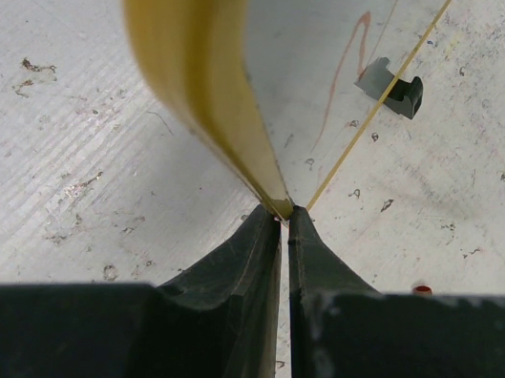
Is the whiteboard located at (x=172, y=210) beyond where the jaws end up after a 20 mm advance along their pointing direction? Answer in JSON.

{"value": true}

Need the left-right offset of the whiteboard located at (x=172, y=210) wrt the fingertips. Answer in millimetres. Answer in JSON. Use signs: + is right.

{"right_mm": -63}

